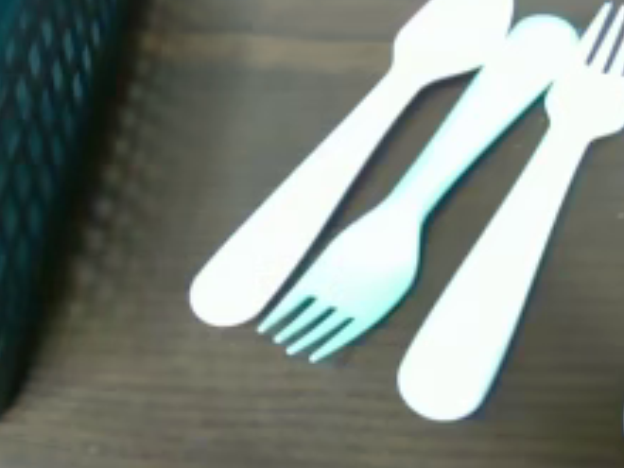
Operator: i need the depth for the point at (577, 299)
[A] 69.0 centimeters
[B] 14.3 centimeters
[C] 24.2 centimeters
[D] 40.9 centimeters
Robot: C
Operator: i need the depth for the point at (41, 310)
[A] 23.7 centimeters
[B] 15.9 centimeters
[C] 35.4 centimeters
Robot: A
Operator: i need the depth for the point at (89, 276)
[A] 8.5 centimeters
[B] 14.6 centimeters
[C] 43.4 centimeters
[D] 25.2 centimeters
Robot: D
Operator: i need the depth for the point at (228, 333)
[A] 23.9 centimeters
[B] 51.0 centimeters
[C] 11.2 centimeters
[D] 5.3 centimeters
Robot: A
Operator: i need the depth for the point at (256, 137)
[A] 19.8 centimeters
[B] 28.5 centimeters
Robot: B
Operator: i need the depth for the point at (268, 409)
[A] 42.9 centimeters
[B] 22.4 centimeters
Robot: B
